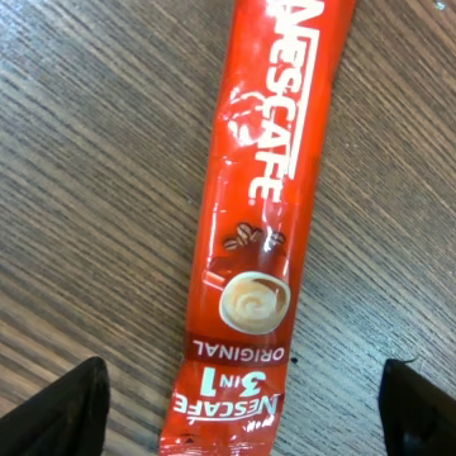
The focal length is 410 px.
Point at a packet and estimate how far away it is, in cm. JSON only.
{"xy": [289, 32], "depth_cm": 9.3}
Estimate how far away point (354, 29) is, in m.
0.109
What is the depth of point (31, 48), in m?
0.093
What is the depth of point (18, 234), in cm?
9.9
